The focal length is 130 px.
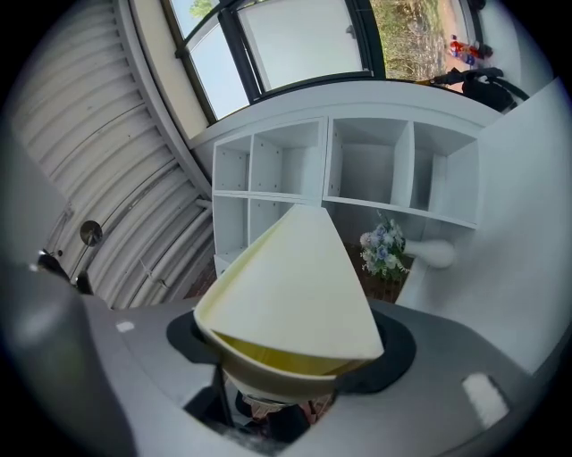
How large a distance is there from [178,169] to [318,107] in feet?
5.154

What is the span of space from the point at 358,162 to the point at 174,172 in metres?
1.754

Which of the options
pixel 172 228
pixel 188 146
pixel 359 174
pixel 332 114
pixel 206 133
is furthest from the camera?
pixel 172 228

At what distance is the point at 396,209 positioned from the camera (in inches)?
12.05

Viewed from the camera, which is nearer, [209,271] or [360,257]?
[360,257]

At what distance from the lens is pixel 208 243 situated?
1365 millimetres

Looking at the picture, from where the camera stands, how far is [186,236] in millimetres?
1106

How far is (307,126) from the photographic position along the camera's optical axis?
405 mm

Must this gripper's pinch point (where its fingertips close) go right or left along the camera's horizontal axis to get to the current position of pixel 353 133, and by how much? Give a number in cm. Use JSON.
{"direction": "right", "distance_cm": 25.0}

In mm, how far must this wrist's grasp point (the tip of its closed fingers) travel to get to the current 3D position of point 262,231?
587

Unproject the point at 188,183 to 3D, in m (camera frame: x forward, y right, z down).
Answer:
(1.361, -1.193, -0.526)

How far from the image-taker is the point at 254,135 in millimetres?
496

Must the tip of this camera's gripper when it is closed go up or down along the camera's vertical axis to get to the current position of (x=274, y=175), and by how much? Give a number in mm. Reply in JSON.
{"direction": "up", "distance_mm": 324}

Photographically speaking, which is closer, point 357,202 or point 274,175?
point 357,202

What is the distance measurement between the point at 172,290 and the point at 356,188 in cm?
180.2

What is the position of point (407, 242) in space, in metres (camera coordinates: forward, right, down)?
(0.363, 0.399, 0.051)

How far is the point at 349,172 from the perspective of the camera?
24.71 inches

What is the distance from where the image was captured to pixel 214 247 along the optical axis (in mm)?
1440

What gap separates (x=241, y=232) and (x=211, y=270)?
74.7 cm

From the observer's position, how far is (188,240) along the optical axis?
1177mm

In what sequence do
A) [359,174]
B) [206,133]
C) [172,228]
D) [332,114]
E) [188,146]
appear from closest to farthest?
[332,114]
[359,174]
[206,133]
[188,146]
[172,228]

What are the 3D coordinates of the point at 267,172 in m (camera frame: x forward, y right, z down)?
(0.624, -0.097, -0.265)

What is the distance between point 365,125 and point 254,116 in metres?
0.616

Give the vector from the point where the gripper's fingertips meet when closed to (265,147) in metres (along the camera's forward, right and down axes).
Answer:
(0.467, -0.095, -0.426)

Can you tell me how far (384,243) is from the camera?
0.372 meters

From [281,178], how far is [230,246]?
0.565 meters

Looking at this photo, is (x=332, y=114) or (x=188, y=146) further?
(x=188, y=146)
